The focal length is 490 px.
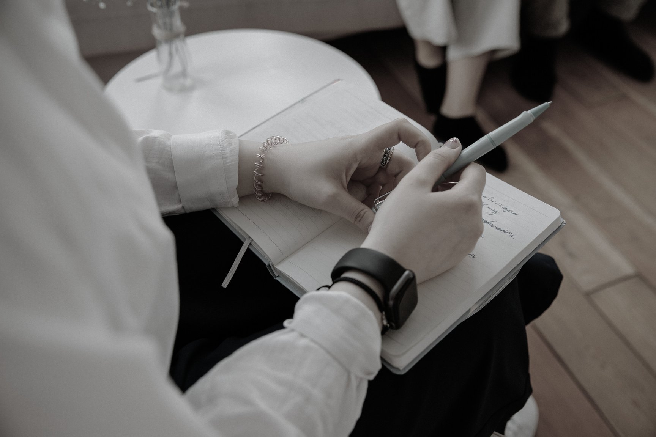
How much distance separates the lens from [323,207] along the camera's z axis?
0.56 meters

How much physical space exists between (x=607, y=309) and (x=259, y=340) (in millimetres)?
952

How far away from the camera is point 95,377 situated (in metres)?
0.28

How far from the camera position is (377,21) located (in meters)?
1.52

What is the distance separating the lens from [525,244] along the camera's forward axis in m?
0.53

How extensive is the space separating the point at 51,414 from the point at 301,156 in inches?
14.7

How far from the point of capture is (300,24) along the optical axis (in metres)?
1.49

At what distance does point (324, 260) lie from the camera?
1.78 feet

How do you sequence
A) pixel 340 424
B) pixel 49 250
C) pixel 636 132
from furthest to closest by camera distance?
pixel 636 132 → pixel 340 424 → pixel 49 250

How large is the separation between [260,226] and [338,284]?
0.16 m

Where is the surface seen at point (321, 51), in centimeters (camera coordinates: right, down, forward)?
(-1, -37, 109)

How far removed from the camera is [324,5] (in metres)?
1.46

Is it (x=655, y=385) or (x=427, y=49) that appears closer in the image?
(x=655, y=385)

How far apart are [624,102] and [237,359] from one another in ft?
5.22

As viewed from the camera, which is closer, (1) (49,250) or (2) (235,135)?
(1) (49,250)

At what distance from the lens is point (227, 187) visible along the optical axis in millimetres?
582

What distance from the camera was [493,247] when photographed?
0.54m

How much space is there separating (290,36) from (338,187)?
702 millimetres

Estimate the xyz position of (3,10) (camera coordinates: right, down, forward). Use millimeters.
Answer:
(-185, -119, 282)

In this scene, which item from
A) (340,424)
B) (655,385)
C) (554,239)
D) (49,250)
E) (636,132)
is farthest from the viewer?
(636,132)

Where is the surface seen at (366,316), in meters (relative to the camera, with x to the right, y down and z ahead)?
(0.03, 0.08, 0.41)

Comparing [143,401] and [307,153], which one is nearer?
[143,401]

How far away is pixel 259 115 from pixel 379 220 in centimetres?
55
